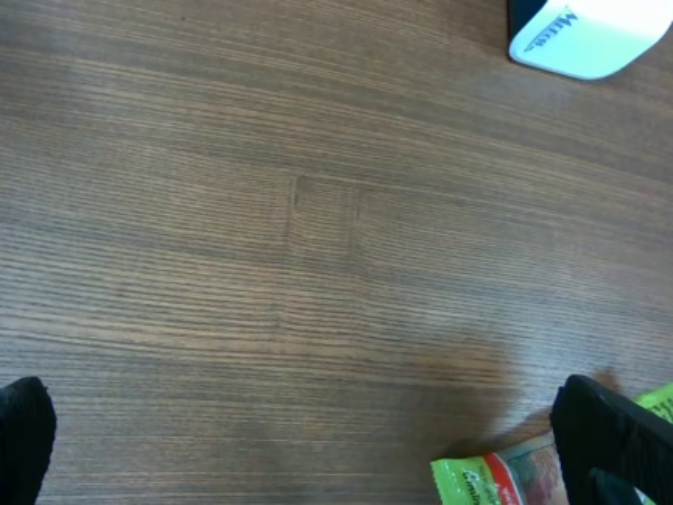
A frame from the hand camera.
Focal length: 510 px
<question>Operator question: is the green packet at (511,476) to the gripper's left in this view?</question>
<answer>no</answer>
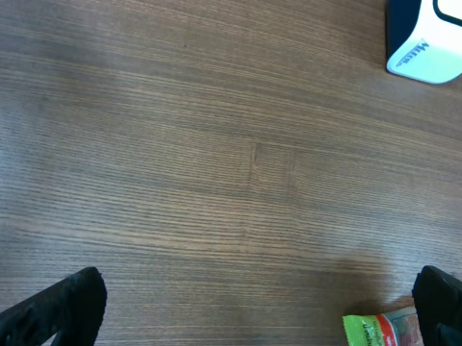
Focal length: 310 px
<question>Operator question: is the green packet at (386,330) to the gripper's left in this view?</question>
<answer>no</answer>
